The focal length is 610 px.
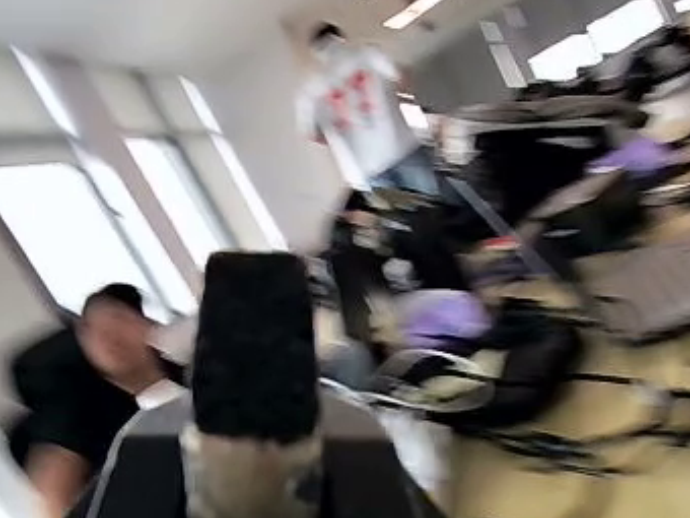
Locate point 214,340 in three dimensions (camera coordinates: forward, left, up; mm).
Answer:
(68, 15, -9)

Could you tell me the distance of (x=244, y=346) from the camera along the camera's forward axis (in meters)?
0.068

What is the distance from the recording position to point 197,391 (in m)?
0.064

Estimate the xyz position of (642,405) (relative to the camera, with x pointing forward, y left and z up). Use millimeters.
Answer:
(594, -269, -136)

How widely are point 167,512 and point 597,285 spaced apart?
1.018 meters

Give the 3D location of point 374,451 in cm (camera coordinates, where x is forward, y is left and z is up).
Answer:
(7.5, -0.4, -2.4)

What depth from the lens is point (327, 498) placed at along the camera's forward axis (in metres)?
0.068

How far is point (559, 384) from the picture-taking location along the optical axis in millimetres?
714

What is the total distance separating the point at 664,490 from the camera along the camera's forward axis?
0.459 meters

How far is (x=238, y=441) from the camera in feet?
0.202

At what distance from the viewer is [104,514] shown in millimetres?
61

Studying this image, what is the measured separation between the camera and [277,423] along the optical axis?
63mm

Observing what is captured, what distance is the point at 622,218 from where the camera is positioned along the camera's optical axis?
126.6cm
